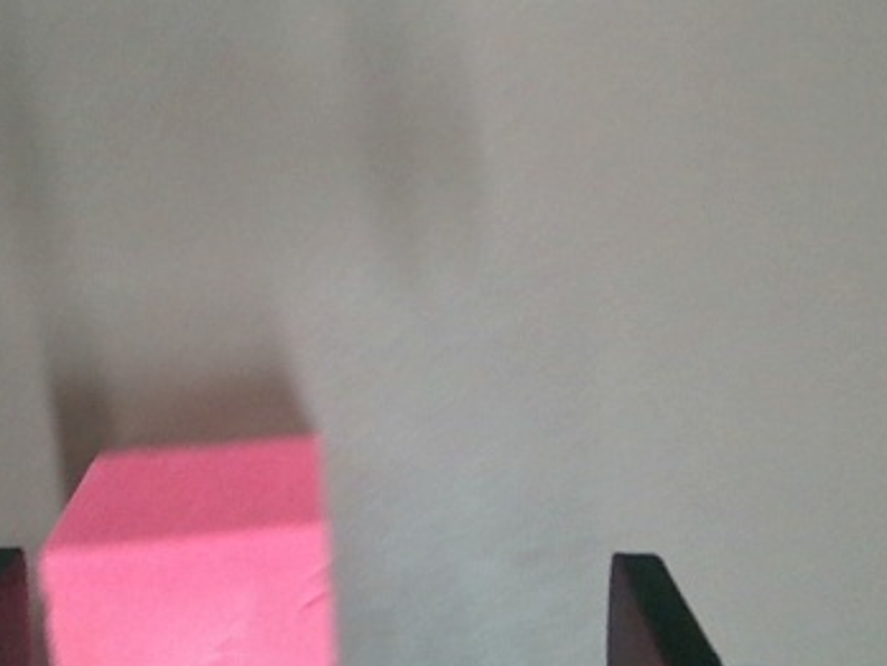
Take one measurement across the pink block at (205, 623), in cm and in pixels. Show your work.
Actual size ≈ 5.5 cm
Edges: (51, 641), (332, 610)
Apparent size = √((332 - 51)² + (641 - 610)²) = 283 px
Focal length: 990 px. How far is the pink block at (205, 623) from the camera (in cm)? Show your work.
Distance from the camera = focal length · actual size / apparent size = 990 · 5.5 / 283 = 19.2 cm
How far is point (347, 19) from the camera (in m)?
0.25
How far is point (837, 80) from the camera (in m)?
0.27
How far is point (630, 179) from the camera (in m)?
0.27
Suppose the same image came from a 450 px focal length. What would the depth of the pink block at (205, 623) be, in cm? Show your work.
Distance from the camera = focal length · actual size / apparent size = 450 · 5.5 / 283 = 8.7 cm
